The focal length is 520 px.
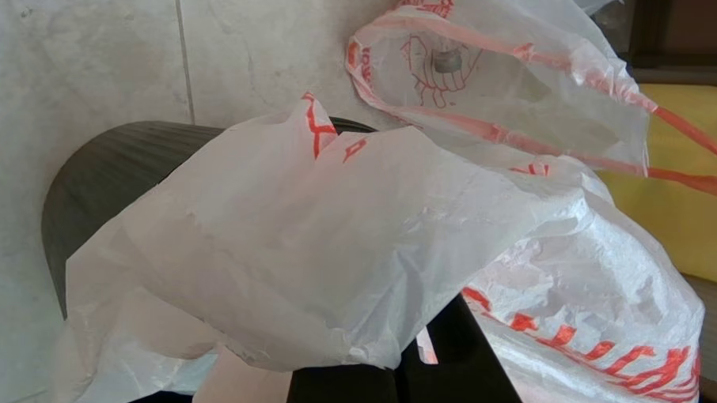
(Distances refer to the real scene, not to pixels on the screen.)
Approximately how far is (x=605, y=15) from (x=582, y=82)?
40.8 cm

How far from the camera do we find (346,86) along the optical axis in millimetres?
593

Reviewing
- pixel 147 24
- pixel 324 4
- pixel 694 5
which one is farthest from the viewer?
pixel 694 5

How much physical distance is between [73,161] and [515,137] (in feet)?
1.284

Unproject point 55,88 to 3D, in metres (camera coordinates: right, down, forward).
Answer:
(-0.248, -0.093, 0.408)

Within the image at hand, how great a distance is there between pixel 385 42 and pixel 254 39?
139 millimetres

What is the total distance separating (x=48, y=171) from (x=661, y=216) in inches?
27.28

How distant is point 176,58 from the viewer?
462 millimetres

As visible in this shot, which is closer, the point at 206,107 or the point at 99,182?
the point at 99,182

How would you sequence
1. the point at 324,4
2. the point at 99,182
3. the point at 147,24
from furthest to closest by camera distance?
the point at 324,4
the point at 147,24
the point at 99,182

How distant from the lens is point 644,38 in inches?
35.58

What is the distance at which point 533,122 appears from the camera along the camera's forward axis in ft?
1.658

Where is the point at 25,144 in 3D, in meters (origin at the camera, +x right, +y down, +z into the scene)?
(-0.271, -0.047, 0.403)

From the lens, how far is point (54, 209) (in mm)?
395

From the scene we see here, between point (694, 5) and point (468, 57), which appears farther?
point (694, 5)

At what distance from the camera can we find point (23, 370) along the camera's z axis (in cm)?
43.6

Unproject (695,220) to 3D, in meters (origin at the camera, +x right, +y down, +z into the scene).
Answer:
(0.397, 0.023, 0.634)

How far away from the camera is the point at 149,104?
458 mm

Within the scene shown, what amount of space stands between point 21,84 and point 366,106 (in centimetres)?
35.6

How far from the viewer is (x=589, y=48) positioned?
0.377 metres

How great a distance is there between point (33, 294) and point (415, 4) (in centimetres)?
47.0

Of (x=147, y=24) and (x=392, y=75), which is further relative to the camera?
(x=392, y=75)

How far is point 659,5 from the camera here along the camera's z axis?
87.3 cm
